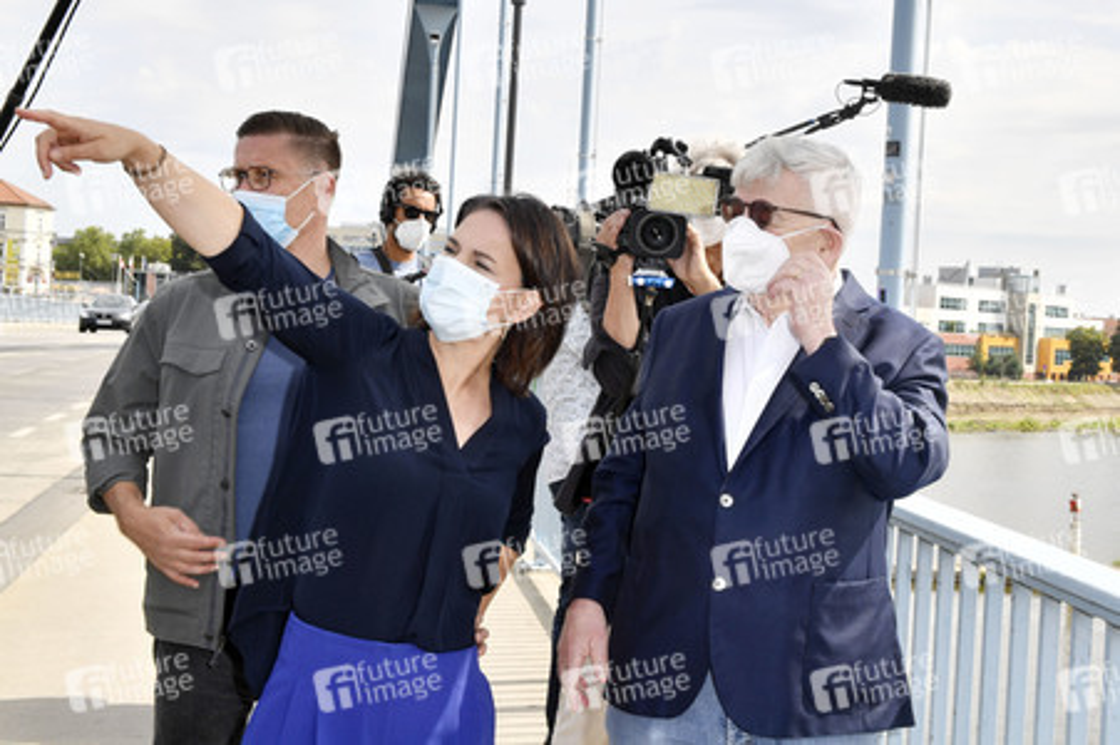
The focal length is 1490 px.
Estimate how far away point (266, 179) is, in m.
2.61
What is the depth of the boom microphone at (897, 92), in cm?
265.0
